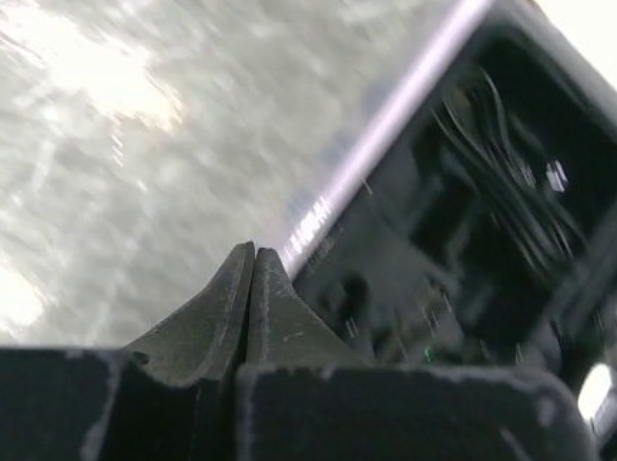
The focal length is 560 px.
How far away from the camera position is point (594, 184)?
25.9 centimetres

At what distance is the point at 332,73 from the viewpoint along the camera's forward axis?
26.0cm

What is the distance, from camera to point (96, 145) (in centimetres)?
23.1

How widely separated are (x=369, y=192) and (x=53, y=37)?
145 millimetres

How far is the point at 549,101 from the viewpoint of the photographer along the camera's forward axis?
24.6 centimetres

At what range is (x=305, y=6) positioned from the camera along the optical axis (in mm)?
253

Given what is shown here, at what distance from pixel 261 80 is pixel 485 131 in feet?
0.34

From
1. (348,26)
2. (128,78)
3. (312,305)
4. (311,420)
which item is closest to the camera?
(311,420)

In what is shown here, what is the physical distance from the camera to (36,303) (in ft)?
0.76

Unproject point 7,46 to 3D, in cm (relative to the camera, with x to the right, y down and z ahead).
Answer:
(-12.3, -7.5, 21.6)

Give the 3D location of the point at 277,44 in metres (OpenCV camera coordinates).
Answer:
(-0.014, -0.085, 0.251)

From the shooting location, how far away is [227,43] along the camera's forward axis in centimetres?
24.4

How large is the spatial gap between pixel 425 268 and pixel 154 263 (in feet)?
0.38

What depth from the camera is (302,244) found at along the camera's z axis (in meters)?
0.20

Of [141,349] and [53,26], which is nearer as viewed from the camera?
[141,349]

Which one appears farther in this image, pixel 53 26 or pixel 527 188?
pixel 527 188

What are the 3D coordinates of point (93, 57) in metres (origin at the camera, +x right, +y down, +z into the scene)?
(-0.091, -0.073, 0.227)

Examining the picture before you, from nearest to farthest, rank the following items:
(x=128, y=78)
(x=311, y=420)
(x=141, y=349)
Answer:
(x=311, y=420) < (x=141, y=349) < (x=128, y=78)

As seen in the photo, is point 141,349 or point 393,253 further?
point 393,253

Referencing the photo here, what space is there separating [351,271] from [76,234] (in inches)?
4.61

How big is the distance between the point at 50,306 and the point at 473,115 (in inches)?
8.00

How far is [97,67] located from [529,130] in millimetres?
192

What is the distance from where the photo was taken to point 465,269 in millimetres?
256
